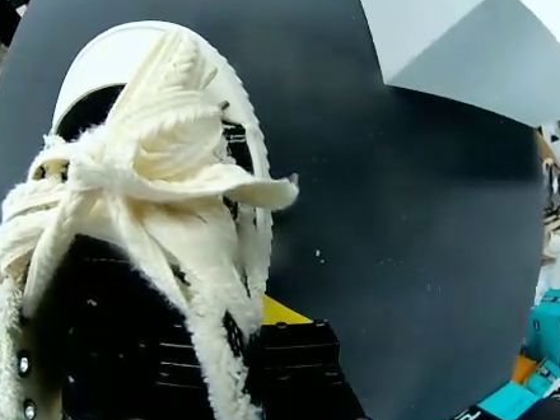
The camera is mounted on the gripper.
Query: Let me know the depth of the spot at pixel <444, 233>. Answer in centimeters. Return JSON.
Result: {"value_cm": 20.1}
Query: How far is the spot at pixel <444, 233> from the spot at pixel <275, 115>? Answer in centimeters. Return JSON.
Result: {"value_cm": 17.1}
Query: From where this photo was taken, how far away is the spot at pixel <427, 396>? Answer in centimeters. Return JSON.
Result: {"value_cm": 20.3}
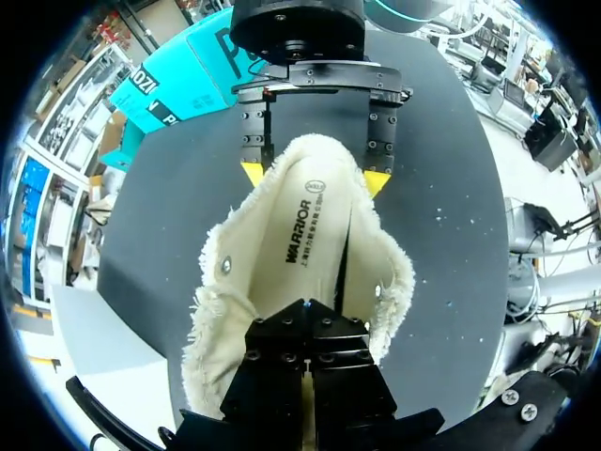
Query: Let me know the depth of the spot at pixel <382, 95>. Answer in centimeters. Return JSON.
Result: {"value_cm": 9.8}
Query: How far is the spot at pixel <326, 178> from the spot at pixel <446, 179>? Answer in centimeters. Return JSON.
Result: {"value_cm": 13.6}
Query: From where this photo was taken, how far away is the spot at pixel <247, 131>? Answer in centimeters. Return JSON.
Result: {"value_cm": 13.9}
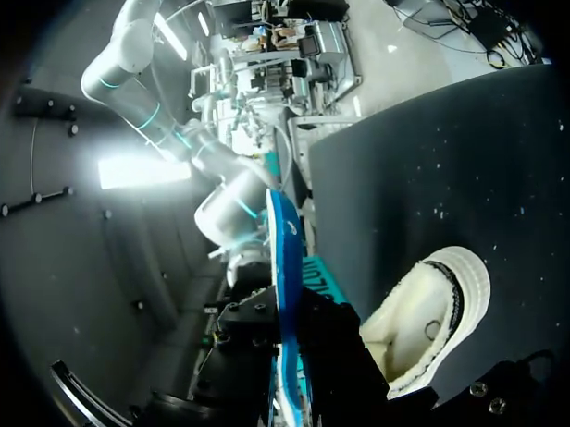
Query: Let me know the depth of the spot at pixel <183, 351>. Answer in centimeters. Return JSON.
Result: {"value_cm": 243.6}
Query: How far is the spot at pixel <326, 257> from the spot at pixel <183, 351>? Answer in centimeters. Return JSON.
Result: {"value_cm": 347.4}
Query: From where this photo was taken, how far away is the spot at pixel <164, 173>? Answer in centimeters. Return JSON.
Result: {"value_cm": 247.7}
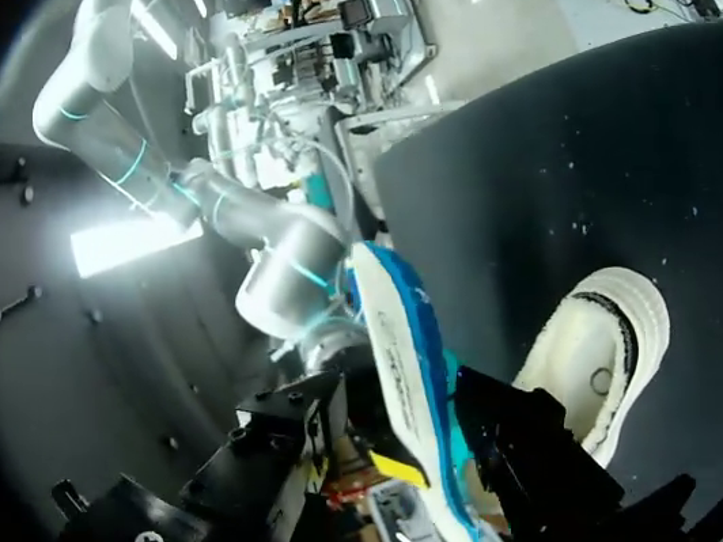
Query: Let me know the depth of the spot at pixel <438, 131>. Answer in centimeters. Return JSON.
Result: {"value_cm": 29.7}
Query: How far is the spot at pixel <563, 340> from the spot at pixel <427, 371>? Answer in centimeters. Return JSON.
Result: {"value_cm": 12.6}
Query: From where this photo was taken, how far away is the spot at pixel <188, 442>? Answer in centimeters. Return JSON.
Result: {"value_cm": 252.0}
